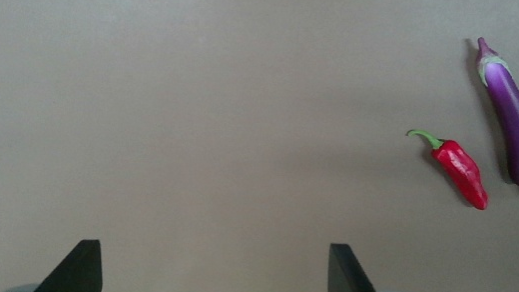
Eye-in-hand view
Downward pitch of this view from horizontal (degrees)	74
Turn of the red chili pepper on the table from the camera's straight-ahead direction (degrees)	43
